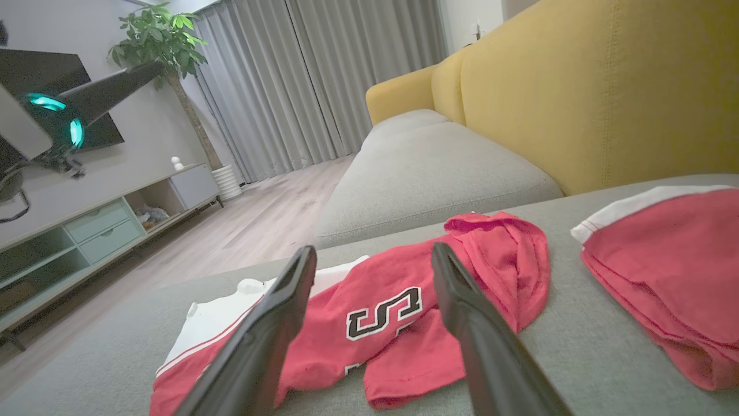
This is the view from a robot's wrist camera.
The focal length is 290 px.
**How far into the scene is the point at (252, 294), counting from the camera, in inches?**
roughly 15.0 inches

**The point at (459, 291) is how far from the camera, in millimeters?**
roughly 82 millimeters

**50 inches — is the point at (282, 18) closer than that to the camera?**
no

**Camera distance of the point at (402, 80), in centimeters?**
roughly 252.8 centimeters

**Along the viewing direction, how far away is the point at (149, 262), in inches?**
roughly 80.2 inches

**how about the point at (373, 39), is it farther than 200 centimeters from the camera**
yes

